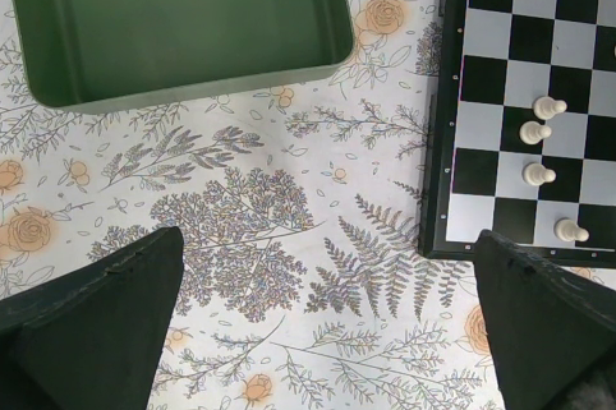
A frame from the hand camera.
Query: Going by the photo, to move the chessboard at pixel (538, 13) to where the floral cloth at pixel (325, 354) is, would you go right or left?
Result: left
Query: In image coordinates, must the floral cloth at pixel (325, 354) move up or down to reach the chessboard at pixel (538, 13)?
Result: up
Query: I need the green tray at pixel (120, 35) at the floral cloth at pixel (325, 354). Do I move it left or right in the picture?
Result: right
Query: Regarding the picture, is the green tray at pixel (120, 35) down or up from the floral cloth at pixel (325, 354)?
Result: up
